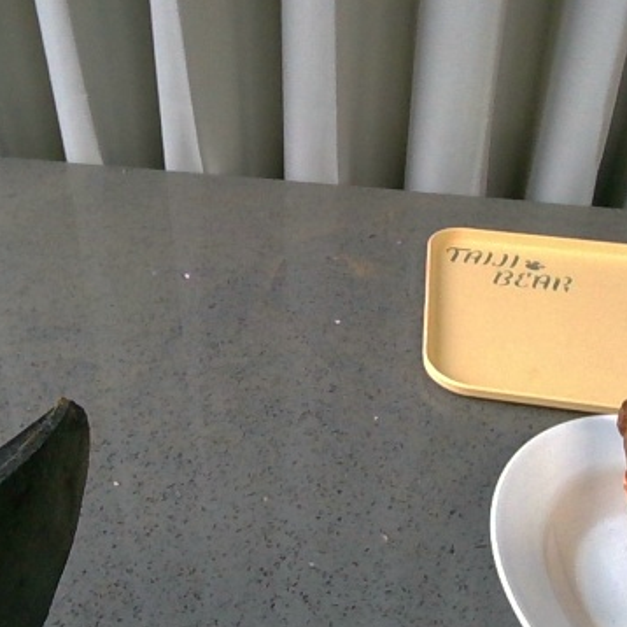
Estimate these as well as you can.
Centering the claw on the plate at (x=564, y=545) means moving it 129 millimeters to the right and 232 millimeters down.
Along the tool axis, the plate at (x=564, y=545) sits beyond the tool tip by 166 millimeters.
